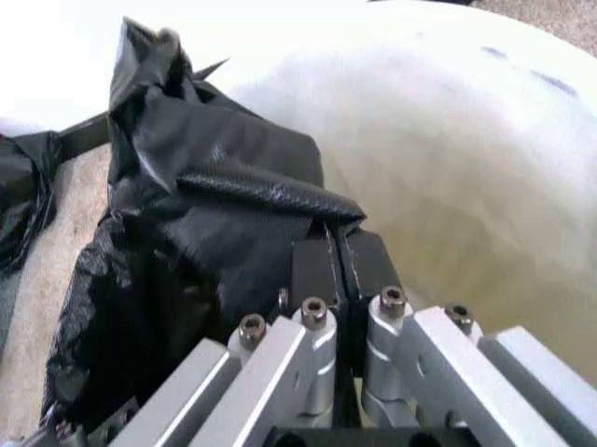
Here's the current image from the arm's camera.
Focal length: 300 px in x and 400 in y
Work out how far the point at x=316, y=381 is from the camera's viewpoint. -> roughly 3.4 in
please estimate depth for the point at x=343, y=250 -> roughly 4.4 in
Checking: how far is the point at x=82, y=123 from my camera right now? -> roughly 23.6 in
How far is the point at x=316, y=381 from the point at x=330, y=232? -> roughly 2.0 in
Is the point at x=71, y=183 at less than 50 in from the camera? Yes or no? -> yes
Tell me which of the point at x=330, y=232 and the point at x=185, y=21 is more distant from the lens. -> the point at x=185, y=21
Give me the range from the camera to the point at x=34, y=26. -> roughly 17.6 in
